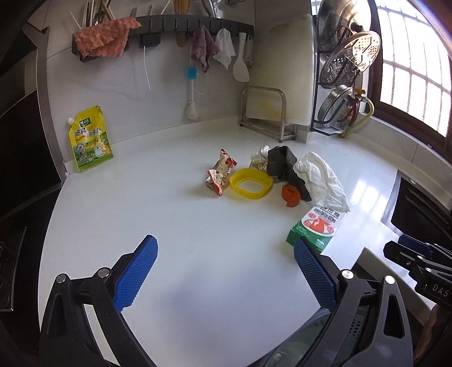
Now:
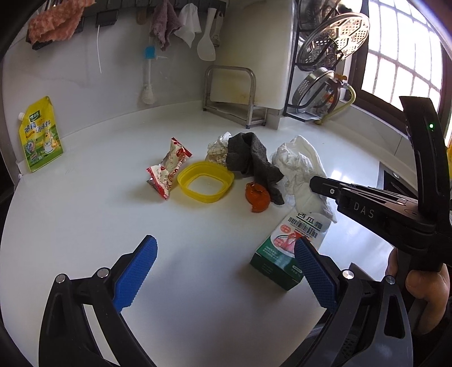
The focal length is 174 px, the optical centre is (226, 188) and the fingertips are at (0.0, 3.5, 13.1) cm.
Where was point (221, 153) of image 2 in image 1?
[262, 162]
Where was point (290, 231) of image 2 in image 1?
[315, 217]
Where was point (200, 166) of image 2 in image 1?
[246, 172]
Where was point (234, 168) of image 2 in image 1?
[272, 173]
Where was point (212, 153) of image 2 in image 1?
[255, 162]
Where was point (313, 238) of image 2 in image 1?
[332, 223]
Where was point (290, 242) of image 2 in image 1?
[315, 224]
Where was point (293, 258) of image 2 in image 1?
[317, 234]
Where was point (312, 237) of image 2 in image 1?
[331, 222]
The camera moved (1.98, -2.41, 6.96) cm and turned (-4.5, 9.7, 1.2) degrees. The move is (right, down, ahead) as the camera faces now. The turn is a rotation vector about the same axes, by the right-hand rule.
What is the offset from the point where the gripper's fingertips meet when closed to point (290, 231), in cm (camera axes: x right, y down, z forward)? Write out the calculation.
In image 1: (315, 217)
Lens distortion: large, but it mostly cancels out here
Without the rotation = (315, 217) rotated by (4.5, -9.7, -1.2) degrees = (280, 200)
Shift in y = 200 - 231 = -31 px
Pixels from centre = 200 - 188 = 12 px
Depth = (focal length * move down - pixels from centre * move ahead) / shift = (174 * (-2.41) - 12 * 6.96) / (-31) = (-419.34 - 83.52) / (-31) = -502.86 / (-31) = 16.2 cm
Right of the camera ~ 6.5 cm
Down from the camera ~ 4.3 cm
Offset = (right, down, depth) - fingertips = (6.5, 4.3, 16.2) - (0.0, 3.5, 13.1) = (6.5, 0.8, 3.1) cm
Would closing now pinch that exact spot? no
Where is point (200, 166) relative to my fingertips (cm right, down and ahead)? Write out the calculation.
In image 1: (246, 172)
Lens distortion: small
Without the rotation = (246, 172) rotated by (4.5, -9.7, -1.2) degrees = (216, 158)
Shift in x = 216 - 200 = 16 px
Pixels from centre = 216 - 226 = -10 px
Depth = (focal length * move right - pixels from centre * move ahead) / shift = (174 * 1.98 - (-10) * 6.96) / 16 = (344.52 - (-69.6)) / 16 = 414.12 / 16 = 25.9 cm
Right of the camera = (x - centre x) * depth / focal length = (200 - 226) * 25.9 / 174 = -3.9 cm
Down from the camera = (y - centre y) * depth / focal length = (166 - 188) * 25.9 / 174 = -3.3 cm
Offset = (right, down, depth) - fingertips = (-3.9, -3.3, 25.9) - (0.0, 3.5, 13.1) = (-3.9, -6.8, 12.8) cm
Would closing now pinch that exact spot? no
